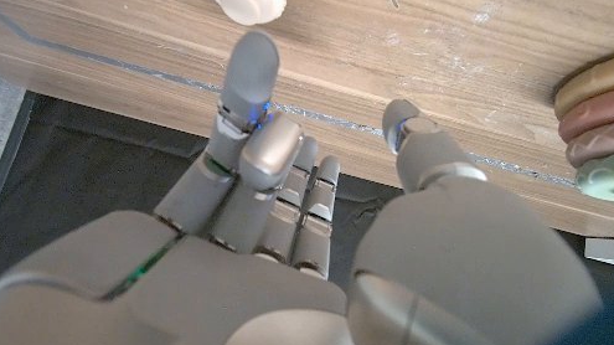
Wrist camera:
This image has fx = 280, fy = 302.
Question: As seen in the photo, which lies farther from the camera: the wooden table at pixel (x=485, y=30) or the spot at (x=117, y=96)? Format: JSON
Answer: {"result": "spot at (x=117, y=96)"}

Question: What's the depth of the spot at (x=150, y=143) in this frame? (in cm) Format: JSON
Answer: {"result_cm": 55.4}

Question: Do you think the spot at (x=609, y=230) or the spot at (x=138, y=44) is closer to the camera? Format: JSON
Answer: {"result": "spot at (x=138, y=44)"}

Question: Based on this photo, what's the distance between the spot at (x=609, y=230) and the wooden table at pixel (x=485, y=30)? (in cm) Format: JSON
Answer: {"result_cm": 66.3}

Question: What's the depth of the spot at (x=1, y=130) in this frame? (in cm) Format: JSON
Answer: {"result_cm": 51.8}

